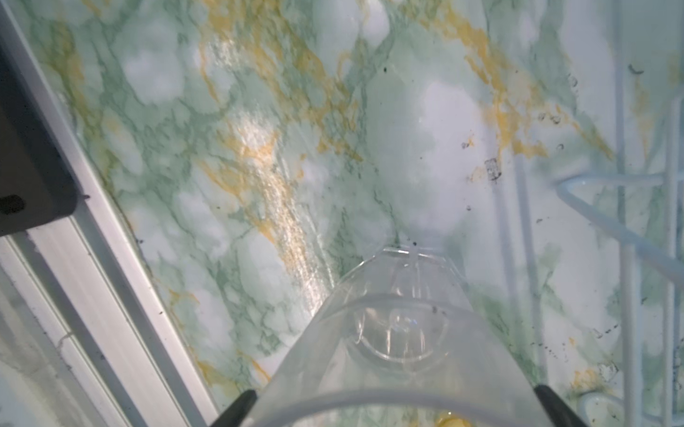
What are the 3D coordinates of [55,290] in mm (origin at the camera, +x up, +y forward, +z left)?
(-33, 165, 127)

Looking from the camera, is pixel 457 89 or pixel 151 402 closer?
pixel 457 89

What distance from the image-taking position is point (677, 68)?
0.346 ft

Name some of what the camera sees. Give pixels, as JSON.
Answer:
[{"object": "clear tumbler", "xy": [401, 323]}]

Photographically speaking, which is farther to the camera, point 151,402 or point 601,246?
point 151,402

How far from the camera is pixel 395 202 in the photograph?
5.27 inches

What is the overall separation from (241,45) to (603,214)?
16.2cm

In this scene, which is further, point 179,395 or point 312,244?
point 179,395

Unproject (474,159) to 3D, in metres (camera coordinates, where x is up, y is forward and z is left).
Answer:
(0.021, 0.125, -0.055)

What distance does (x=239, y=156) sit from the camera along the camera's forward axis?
13.7cm

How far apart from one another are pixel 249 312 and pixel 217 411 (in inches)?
2.42

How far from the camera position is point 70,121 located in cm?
14.3

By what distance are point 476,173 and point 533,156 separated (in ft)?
0.077

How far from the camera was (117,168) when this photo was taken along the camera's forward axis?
0.477ft

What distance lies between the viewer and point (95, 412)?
18.2cm

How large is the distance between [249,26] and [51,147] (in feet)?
0.297

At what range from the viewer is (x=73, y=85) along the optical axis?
0.454ft

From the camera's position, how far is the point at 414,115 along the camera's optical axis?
4.87 inches
